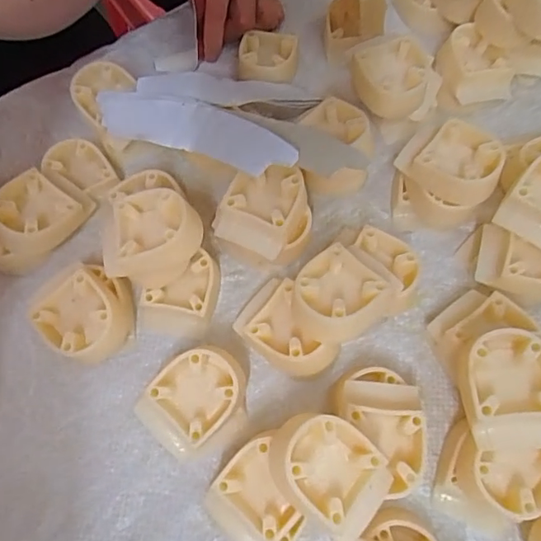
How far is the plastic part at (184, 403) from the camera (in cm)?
29.9
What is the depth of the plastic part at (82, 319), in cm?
32.2
